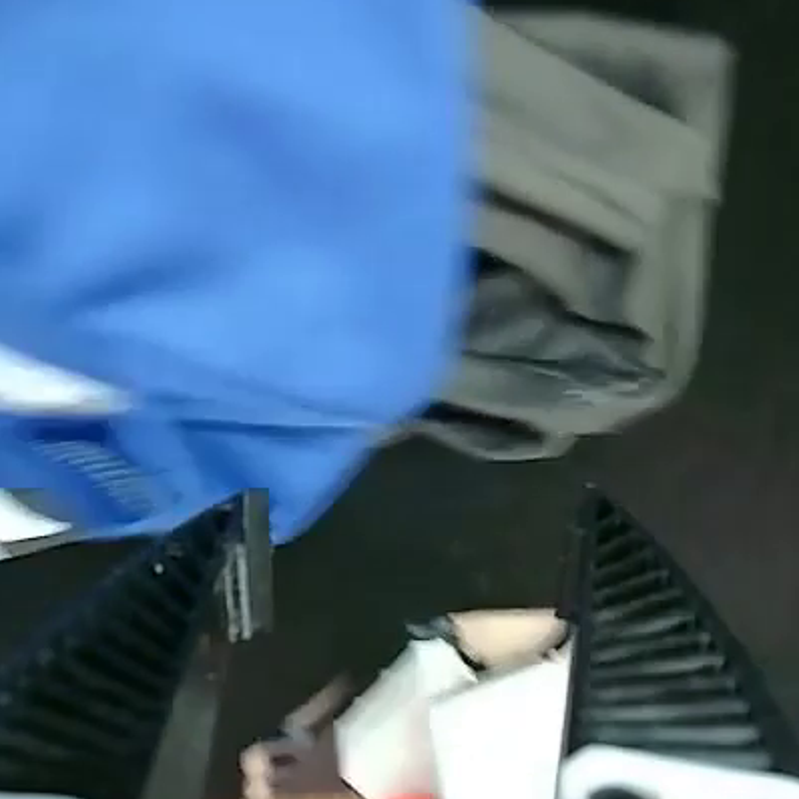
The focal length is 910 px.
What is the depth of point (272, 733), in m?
0.250
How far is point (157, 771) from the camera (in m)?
0.087
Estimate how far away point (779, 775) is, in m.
0.081
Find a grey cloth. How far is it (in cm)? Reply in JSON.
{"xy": [603, 111], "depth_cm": 16.7}
